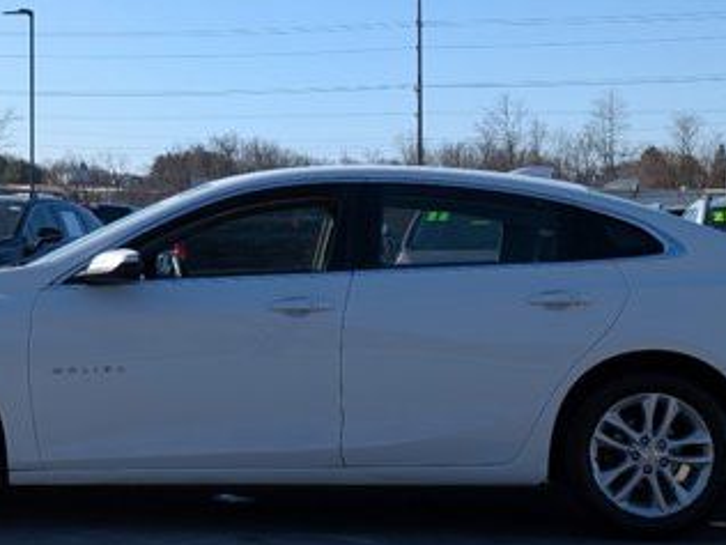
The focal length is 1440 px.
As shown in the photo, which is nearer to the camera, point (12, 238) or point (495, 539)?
point (495, 539)

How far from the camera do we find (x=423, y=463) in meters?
6.27

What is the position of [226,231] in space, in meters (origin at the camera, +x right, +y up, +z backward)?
(-0.62, 0.19, -6.47)

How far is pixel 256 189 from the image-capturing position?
21.3ft

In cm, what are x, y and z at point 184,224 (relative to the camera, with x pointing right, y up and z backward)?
(-80, 22, -645)

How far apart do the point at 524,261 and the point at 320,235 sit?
0.92 metres

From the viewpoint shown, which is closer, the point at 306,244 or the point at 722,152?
the point at 306,244

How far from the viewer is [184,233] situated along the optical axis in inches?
254

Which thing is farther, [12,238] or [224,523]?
[12,238]

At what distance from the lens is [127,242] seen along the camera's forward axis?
6.42m

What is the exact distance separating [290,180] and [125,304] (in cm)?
95

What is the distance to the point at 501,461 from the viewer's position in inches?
247

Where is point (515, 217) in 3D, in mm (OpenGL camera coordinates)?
(686, 248, -6522)

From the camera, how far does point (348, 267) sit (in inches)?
250

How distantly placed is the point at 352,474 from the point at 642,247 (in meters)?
1.65

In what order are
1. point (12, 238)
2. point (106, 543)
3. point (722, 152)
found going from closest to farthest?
point (106, 543), point (12, 238), point (722, 152)

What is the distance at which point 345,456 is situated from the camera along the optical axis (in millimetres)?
6241

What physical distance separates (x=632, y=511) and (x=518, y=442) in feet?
1.92

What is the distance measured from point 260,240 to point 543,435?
59.4 inches

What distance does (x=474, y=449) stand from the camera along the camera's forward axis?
626cm

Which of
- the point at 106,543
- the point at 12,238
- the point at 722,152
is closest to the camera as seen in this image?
the point at 106,543

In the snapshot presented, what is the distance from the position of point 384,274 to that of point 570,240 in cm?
87

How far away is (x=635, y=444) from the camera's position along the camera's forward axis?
6.34 meters
